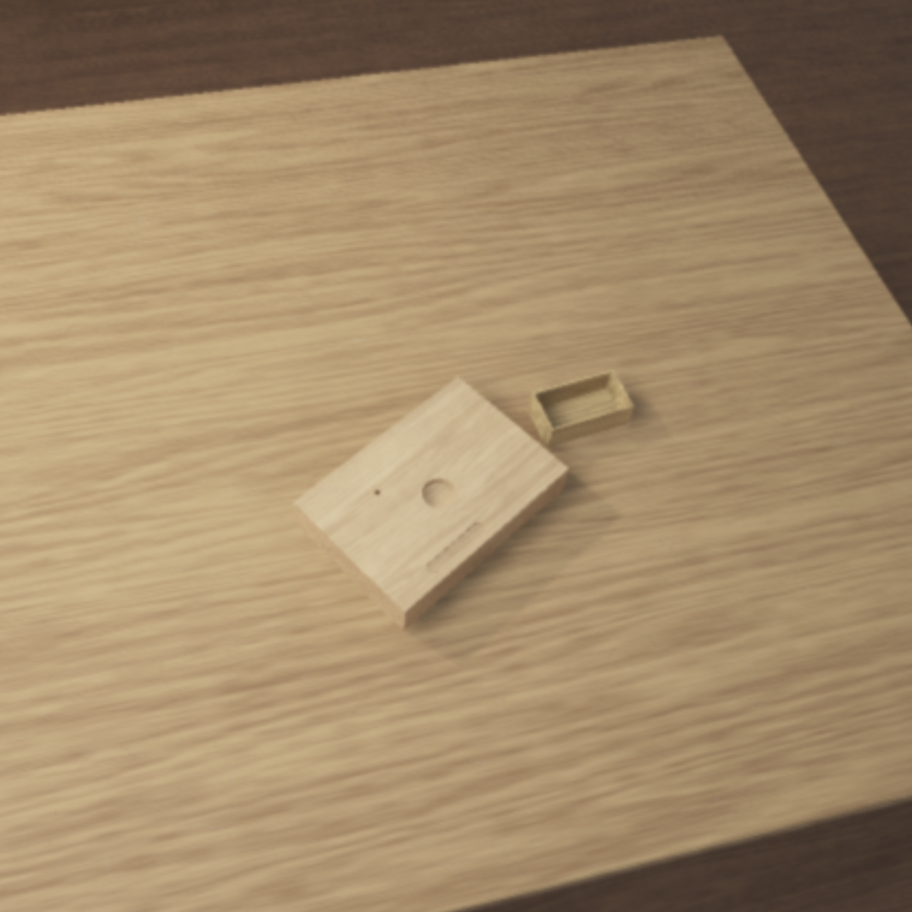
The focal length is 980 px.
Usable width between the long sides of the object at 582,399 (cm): 4.3 cm
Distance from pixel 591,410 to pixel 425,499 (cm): 20.6 cm
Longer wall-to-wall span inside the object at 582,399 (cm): 8.2 cm
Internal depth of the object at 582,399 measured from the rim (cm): 2.8 cm
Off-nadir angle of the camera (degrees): 33 deg
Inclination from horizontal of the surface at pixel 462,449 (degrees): 0 deg
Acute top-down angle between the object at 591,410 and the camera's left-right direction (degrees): 22 deg
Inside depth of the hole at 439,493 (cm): 0.9 cm
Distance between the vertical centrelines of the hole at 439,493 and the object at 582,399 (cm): 17.7 cm
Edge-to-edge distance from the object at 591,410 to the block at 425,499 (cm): 2.5 cm
